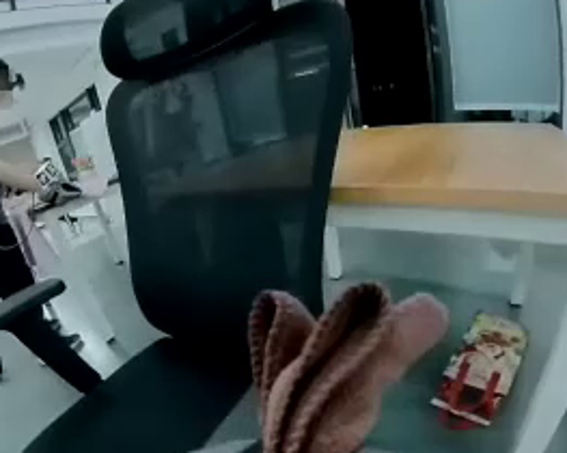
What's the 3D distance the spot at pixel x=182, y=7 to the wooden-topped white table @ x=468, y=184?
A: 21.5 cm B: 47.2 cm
B
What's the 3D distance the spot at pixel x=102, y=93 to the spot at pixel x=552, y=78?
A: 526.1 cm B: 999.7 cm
A
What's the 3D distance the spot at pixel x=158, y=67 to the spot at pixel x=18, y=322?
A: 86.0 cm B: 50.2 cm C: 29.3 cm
B
